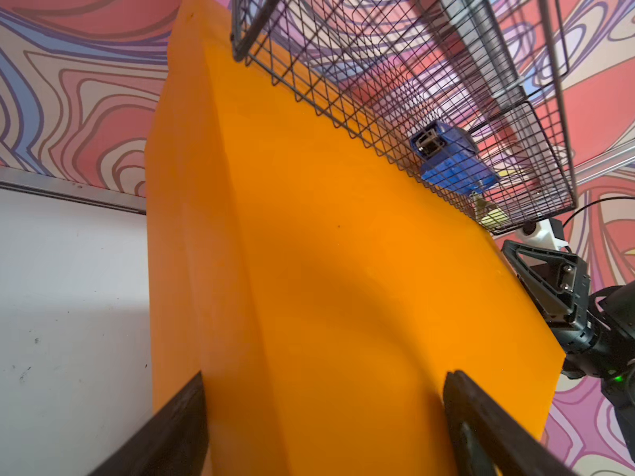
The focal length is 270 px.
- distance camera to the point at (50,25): 237 millimetres.
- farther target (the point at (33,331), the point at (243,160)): The point at (33,331).
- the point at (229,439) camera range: 74 millimetres.
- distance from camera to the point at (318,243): 98 millimetres.
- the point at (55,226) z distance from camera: 340 millimetres.
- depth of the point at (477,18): 241 millimetres.
